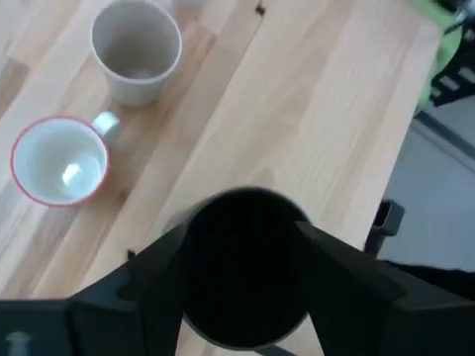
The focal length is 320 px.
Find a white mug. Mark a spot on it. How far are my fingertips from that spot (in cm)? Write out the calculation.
Where the fingertips would meet: at (239, 236), depth ≈ 11.0 cm
White mug: at (60, 157), depth ≈ 29.9 cm
Ahead = object depth − fingertip depth = 29.9 − 11.0 = 18.9 cm
Right of the fingertips ≈ -15.0 cm
Down from the fingertips ≈ -4.1 cm
Distance = √(ahead² + right² + down²) = √(18.9² + (-15.0)² + (-4.1)²) = 24.5 cm
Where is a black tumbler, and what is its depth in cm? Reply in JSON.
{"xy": [244, 311], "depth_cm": 15.6}
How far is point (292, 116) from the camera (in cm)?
31.1
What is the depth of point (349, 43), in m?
0.34
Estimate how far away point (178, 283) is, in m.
0.09
